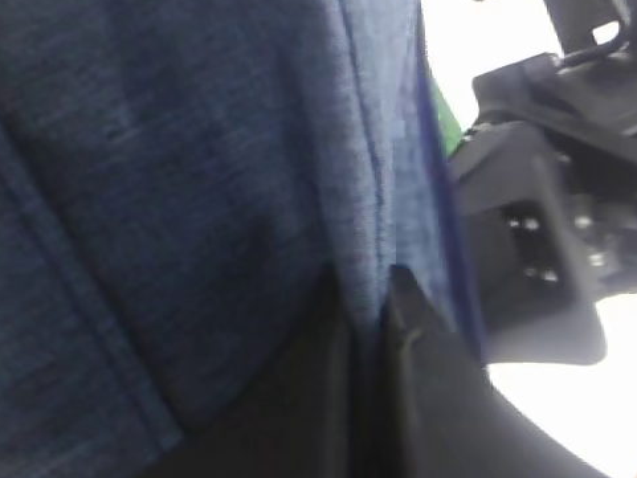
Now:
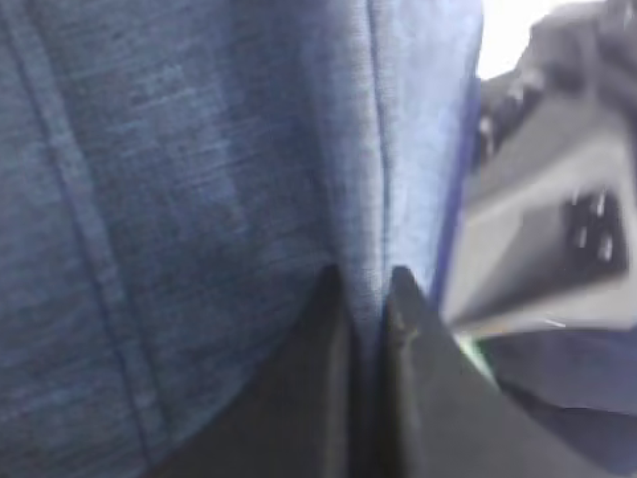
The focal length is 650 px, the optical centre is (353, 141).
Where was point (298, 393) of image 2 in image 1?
on the gripper
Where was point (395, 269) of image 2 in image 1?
moved
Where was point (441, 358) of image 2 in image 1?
on the gripper
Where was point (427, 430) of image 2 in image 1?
on the gripper
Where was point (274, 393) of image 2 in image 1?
on the gripper
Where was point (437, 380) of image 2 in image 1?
on the gripper
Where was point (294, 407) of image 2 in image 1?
on the gripper
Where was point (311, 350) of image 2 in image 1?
on the gripper
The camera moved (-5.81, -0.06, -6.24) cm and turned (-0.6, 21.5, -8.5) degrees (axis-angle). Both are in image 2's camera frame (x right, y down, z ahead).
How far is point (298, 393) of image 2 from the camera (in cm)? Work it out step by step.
In image 1: it moves with the camera, so can't triangulate
Depth ≈ 7.7 cm
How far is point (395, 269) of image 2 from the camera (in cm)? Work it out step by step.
In image 1: it moved, so can't triangulate
Depth ≈ 11.2 cm
